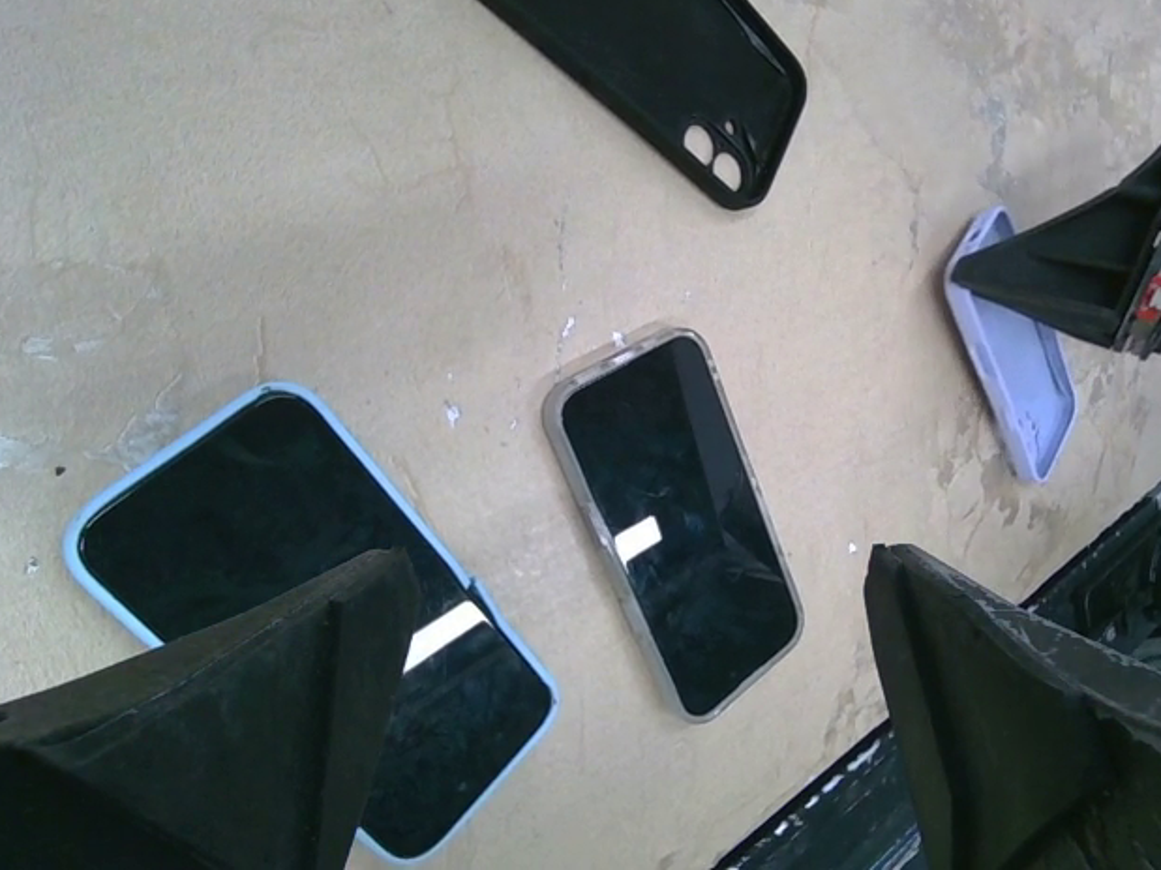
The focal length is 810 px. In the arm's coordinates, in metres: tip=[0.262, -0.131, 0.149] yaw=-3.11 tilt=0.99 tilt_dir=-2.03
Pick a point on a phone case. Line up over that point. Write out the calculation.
Phone case: pixel (659, 36)
Where the gripper would land: (419, 505)
Error right in the image ≈ 0.092 m
Error up in the image ≈ 0.174 m
Image right, in the arm's axes = (cos(yaw), sin(yaw)) = (cos(-3.11), sin(-3.11)) = (-1.000, -0.032)
Image up, in the arm's axes = (-sin(yaw), cos(yaw)) = (0.032, -1.000)
Move = error right × image right + error up × image up = 0.092 × (-1.000, -0.032) + 0.174 × (0.032, -1.000) = (-0.086, -0.177) m
New position = tip + move = (0.262, -0.131) + (-0.086, -0.177) = (0.176, -0.308) m
Distance to move = √((-0.086)² + (-0.177)²) = 0.197 m
Already lined up (within 0.02 m)? 0.197 ≥ 0.02, so no
